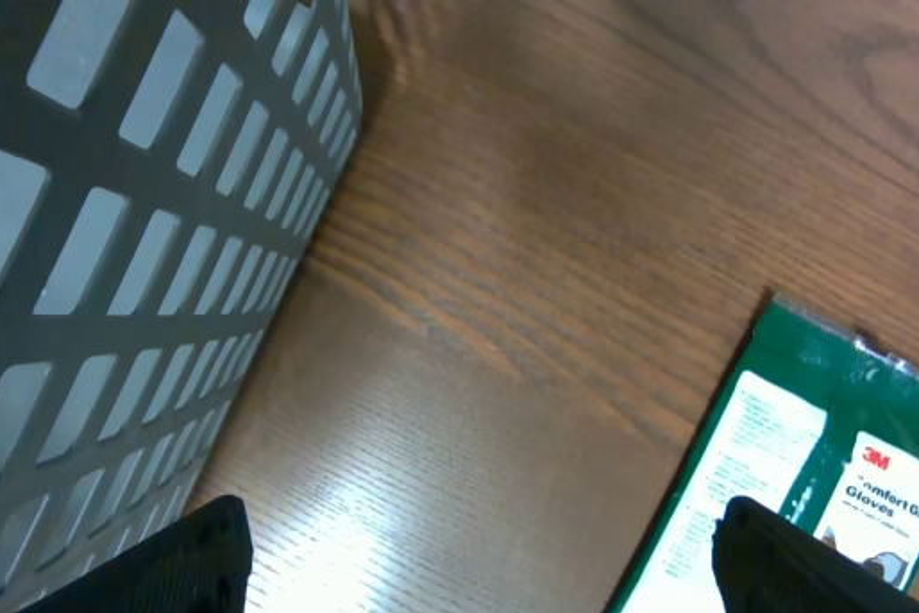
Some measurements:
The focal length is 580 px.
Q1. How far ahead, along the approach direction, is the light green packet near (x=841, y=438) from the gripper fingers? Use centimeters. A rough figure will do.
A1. 18

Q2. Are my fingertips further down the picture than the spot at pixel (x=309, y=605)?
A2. no

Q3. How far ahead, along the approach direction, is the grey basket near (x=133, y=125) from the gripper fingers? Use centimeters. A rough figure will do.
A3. 4

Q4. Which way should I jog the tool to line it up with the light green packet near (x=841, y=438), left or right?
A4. right

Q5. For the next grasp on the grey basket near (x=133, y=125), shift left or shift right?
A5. left

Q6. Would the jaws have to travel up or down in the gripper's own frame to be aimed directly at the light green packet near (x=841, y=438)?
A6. down

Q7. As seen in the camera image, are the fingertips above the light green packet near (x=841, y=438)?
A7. no

